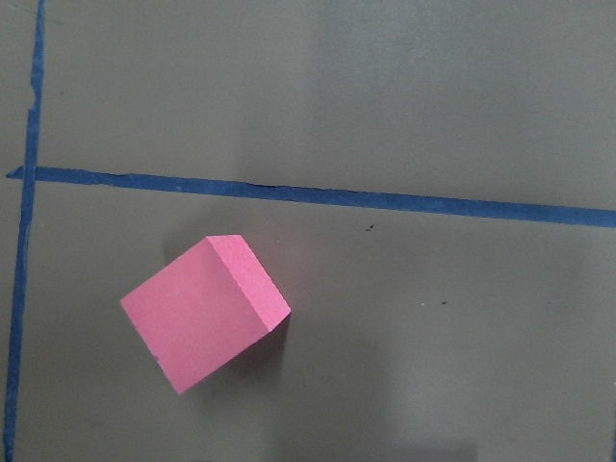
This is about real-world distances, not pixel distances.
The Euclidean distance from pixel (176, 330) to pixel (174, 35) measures 7.7 inches.
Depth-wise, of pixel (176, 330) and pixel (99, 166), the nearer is pixel (176, 330).
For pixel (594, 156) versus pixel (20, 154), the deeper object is pixel (20, 154).
